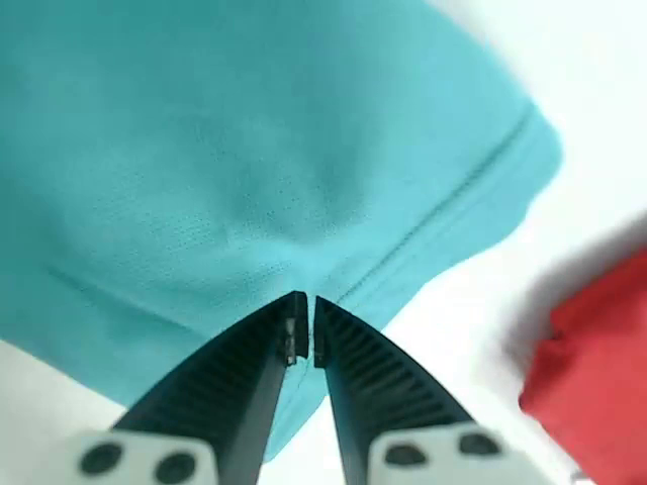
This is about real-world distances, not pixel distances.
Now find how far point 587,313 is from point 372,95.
10.5 cm
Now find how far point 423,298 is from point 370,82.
8.2 cm
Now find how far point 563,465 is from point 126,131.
22.7 cm
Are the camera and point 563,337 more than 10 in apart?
No
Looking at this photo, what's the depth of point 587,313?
15.9 cm
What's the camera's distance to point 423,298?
17.4 cm
